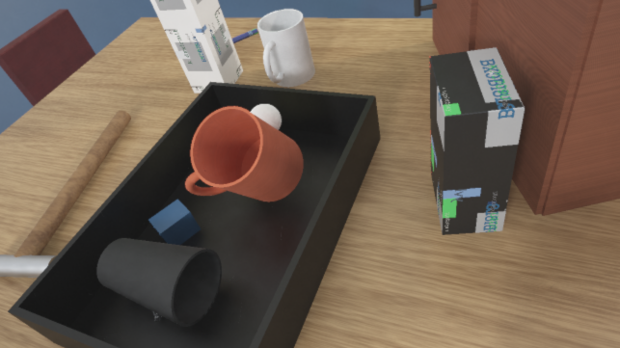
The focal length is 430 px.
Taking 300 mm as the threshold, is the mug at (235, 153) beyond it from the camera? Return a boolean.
True
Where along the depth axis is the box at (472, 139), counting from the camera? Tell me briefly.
Looking through the camera, the box at (472, 139) is about 375 mm away.
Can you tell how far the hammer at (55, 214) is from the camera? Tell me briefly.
The estimated depth of the hammer at (55, 214) from the camera is 603 mm.
